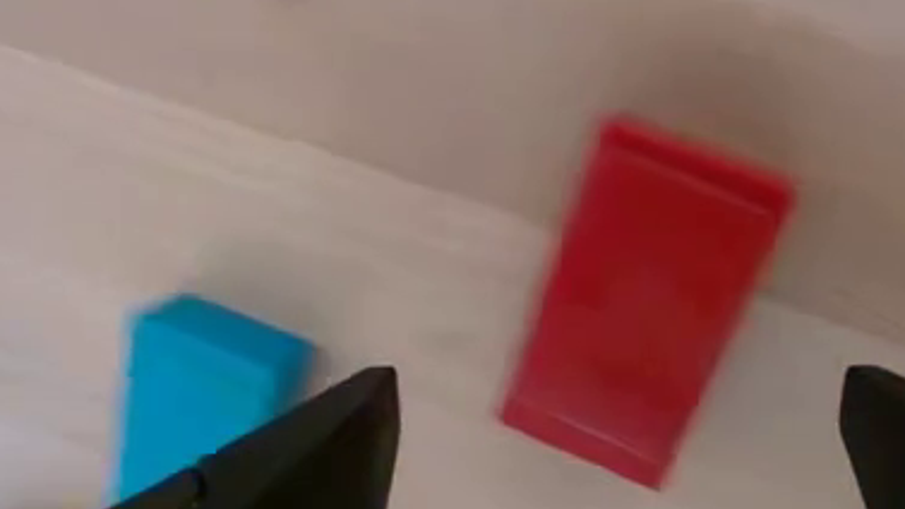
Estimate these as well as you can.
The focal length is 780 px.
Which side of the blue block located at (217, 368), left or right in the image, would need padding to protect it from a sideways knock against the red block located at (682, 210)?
right
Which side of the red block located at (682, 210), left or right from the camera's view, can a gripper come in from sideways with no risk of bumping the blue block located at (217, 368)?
right
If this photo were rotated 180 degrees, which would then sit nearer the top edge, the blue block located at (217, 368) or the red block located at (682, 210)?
the blue block
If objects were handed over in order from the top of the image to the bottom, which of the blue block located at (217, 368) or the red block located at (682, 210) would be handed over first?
the red block
